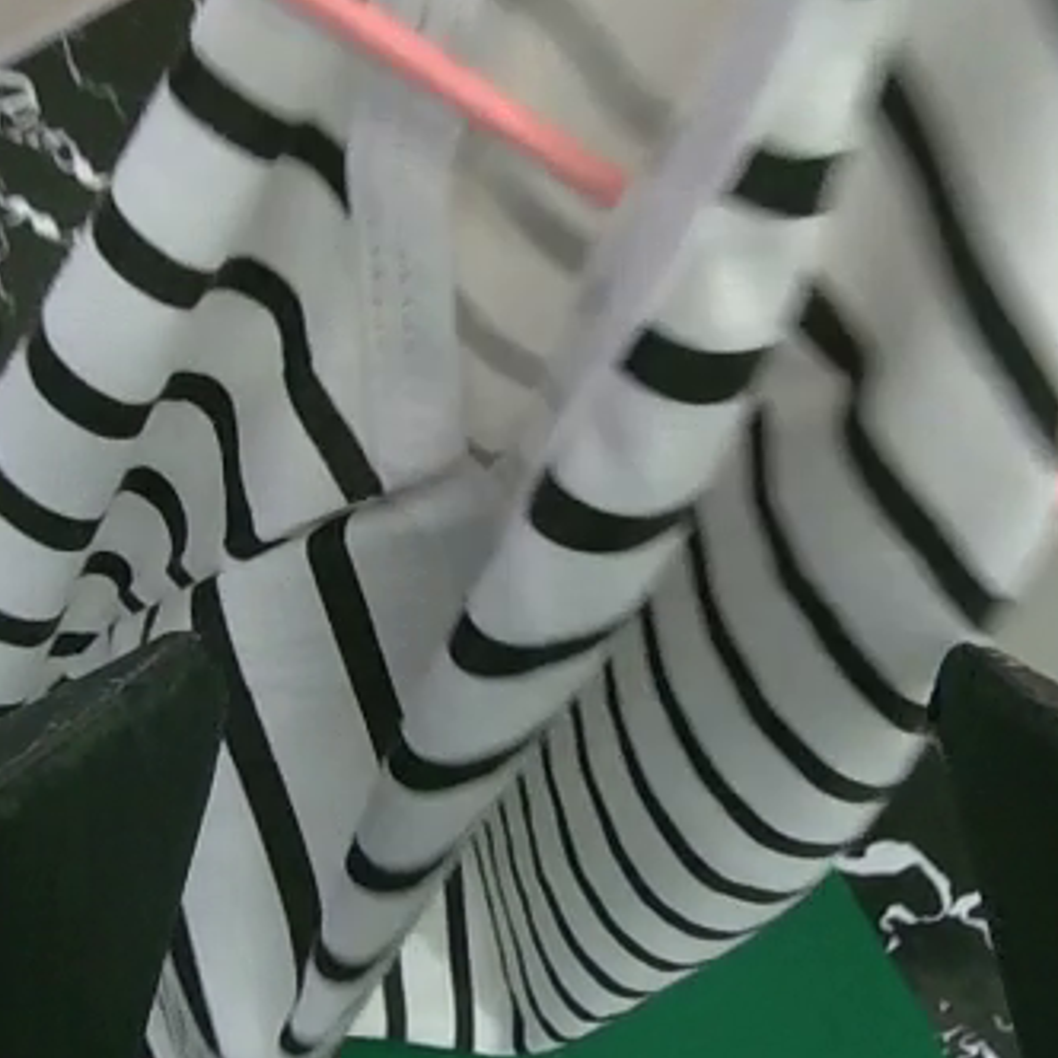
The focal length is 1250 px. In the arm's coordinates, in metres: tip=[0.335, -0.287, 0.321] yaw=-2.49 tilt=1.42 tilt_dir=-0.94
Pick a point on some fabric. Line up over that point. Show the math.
Fabric: at (884, 141)
Where the gripper would land: (464, 1045)
Offset right in the picture ≈ 0.019 m
Offset up in the picture ≈ 0.030 m
Picture right, in the arm's axes = (cos(yaw), sin(yaw)) = (cos(-2.49), sin(-2.49)) = (-0.795, -0.606)
Picture up, in the arm's axes = (-sin(yaw), cos(yaw)) = (0.606, -0.795)
Move = offset right × picture right + offset up × picture up = 0.019 × (-0.795, -0.606) + 0.030 × (0.606, -0.795) = (0.003, -0.035) m
Goal = tip + move = (0.335, -0.287) + (0.003, -0.035) = (0.338, -0.322) m
Distance to move = √(0.003² + (-0.035)²) = 0.035 m
Already lined up (within 0.02 m)? 0.035 ≥ 0.02, so no
